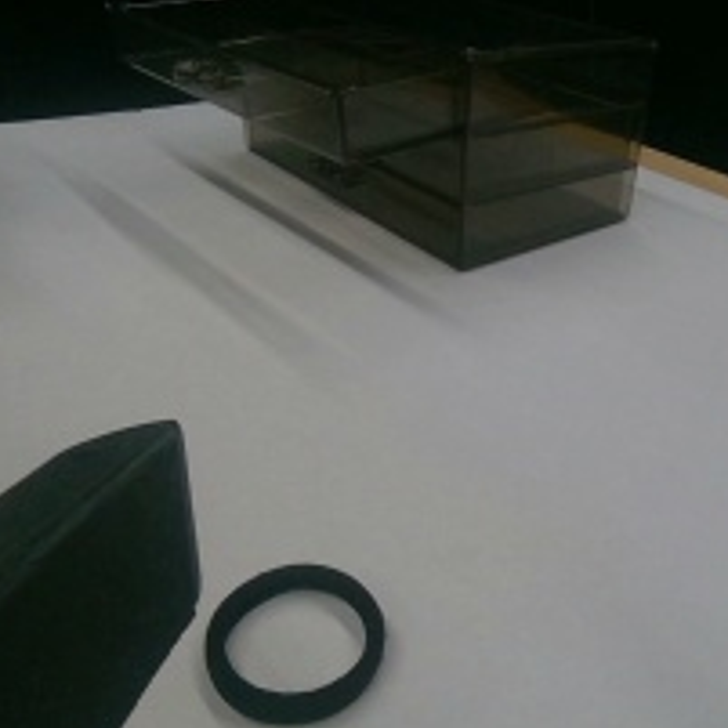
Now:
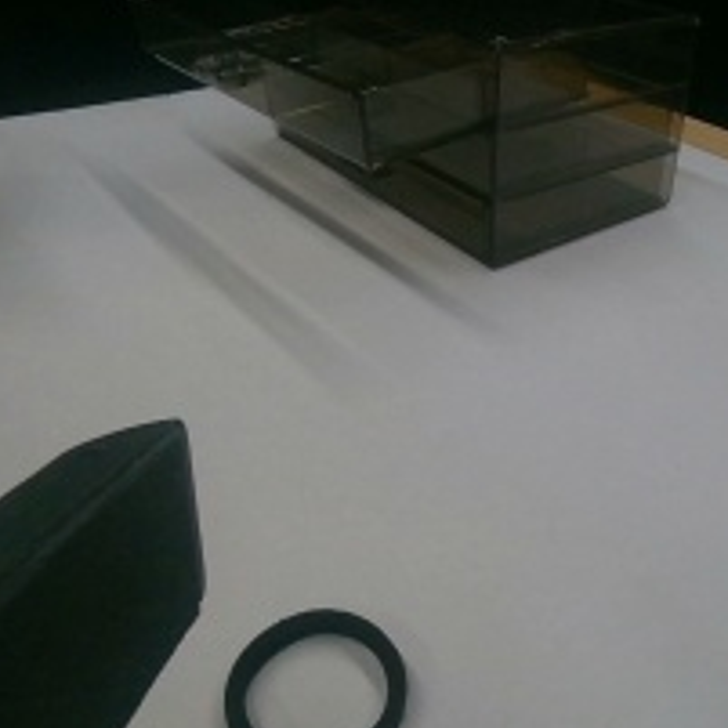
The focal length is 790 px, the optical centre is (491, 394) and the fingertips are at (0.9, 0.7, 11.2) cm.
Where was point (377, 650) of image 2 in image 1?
[356, 604]
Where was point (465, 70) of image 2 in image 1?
[438, 76]
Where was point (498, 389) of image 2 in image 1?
[468, 376]
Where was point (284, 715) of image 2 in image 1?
[263, 657]
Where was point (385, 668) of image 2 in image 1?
[364, 619]
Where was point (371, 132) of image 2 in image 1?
[348, 130]
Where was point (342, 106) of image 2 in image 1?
[320, 105]
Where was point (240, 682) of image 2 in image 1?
[222, 628]
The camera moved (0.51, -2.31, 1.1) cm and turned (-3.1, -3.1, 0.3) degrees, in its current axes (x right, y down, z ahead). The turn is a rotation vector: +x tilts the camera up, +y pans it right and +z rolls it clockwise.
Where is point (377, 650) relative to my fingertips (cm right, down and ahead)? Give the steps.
Same point in image 1: (356, 604)
Lens distortion: small
With the camera's turn undone = (356, 604) rotated by (3.1, 3.1, -0.3) degrees = (402, 558)
Parallax in y = 558 - 650 = -92 px
Pixels from centre = 558 - 394 = 164 px
Depth = (focal length * move down - pixels from centre * move ahead) / parallax = (790 * (-2.31) - 164 * 1.1) / (-92) = (-1824.9 - 180.4) / (-92) = -2005.3 / (-92) = 21.8 cm
Right of the camera = (x - centre x) * depth / focal length = (377 - 491) * 21.8 / 790 = -3.1 cm
Down from the camera = (y - centre y) * depth / focal length = (650 - 394) * 21.8 / 790 = 7.1 cm
From the fingertips = (right, down, depth) - fingertips = (-3.1, 7.1, 21.8) - (0.9, 0.7, 11.2) = (-4.0, 6.4, 10.6) cm
Would closing now pinch that exact spot? no
